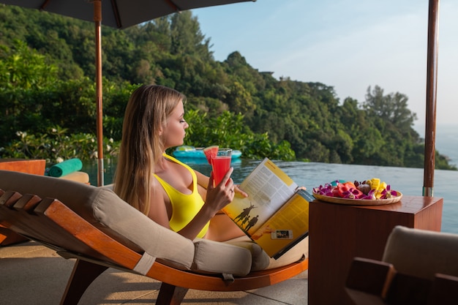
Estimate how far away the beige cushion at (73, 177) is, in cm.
354.3
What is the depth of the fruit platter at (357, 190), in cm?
151.5
